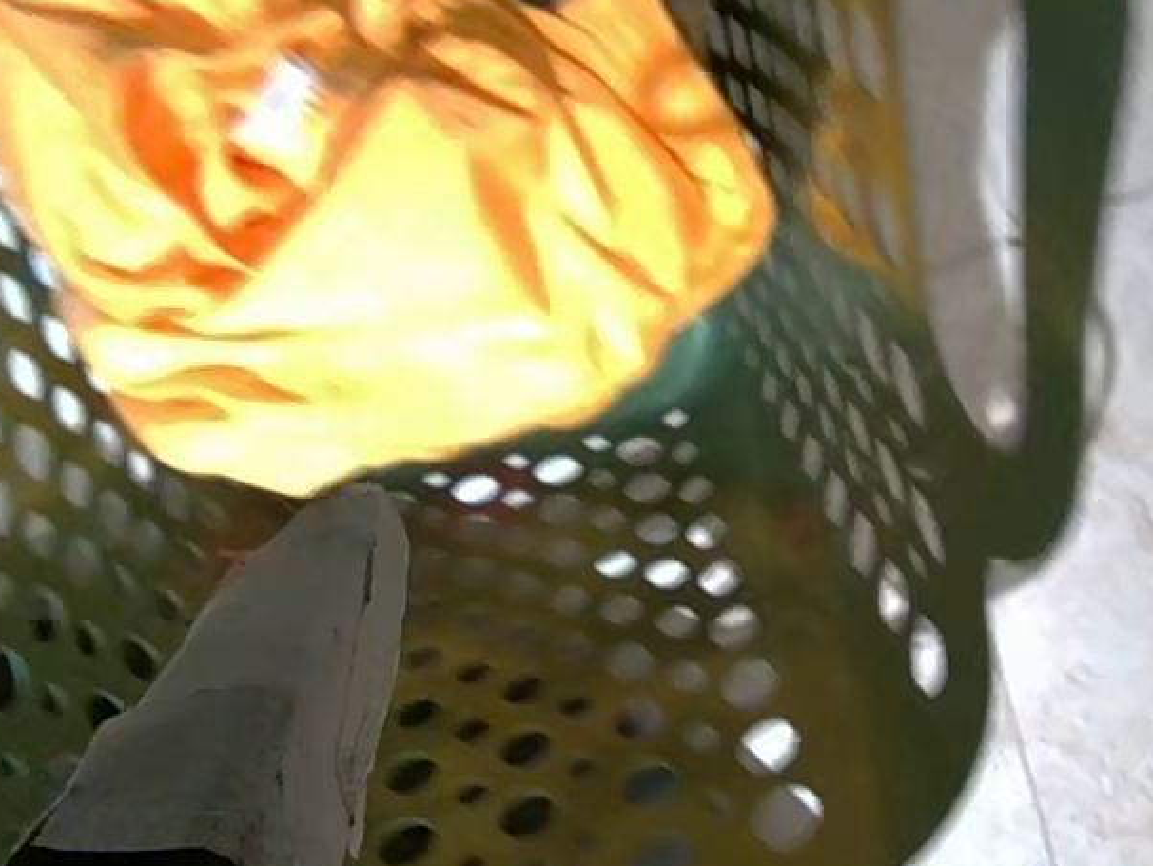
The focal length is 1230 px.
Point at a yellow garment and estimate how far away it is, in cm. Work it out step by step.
Position in the image: (390, 196)
Opposite edges: (66, 284), (679, 40)
Apparent size = sqrt((679 - 66)**2 + (284 - 40)**2) = 660 px
True size ~ 19.0 cm
Distance from the camera = focal length * true size / apparent size = 1230 * 19.0 / 660 = 35.4 cm
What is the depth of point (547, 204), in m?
0.360
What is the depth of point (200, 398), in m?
0.362
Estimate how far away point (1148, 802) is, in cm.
78.9
